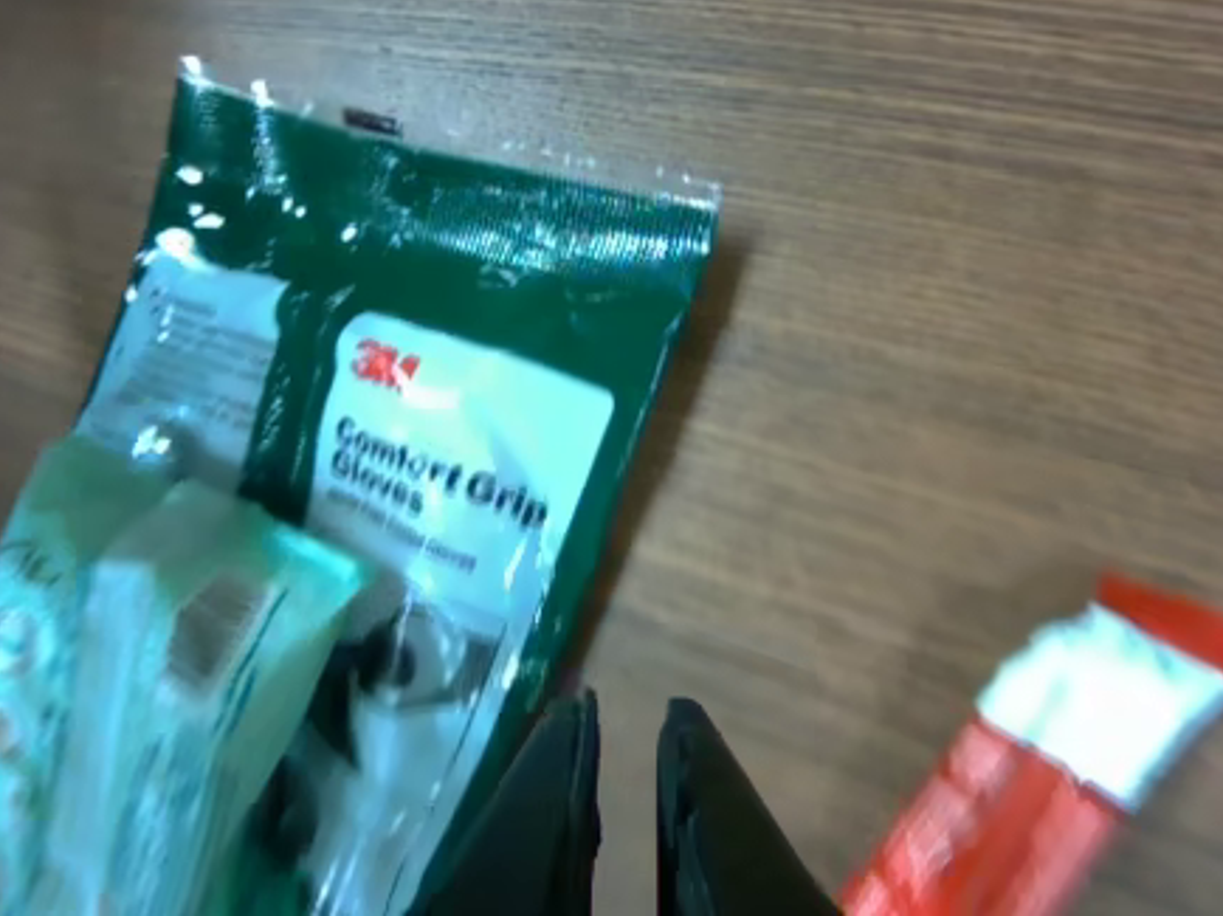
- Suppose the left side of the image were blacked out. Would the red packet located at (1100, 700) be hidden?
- No.
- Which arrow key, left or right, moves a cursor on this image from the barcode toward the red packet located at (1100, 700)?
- Right.
